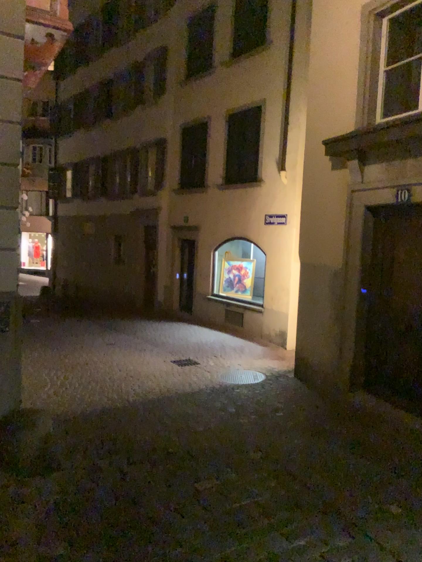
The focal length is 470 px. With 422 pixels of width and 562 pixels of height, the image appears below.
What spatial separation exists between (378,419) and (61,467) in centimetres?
310

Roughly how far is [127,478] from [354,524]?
63.6 inches

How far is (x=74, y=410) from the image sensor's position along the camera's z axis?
494 cm

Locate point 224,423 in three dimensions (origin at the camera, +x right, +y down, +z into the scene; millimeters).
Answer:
(140, 1484, 4680)

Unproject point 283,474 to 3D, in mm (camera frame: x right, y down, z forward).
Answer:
(562, 1529, 3602)

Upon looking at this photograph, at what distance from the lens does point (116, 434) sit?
14.3 ft

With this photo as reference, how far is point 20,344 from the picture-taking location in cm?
363

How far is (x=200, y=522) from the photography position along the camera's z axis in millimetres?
2904

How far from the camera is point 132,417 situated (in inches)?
189

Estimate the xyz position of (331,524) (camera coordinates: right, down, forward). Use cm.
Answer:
(76, 156, 293)

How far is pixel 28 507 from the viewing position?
9.91ft

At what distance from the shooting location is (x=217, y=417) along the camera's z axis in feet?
15.9

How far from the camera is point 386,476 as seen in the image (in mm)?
3619

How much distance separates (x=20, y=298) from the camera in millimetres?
3676

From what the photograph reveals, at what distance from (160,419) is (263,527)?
208 centimetres
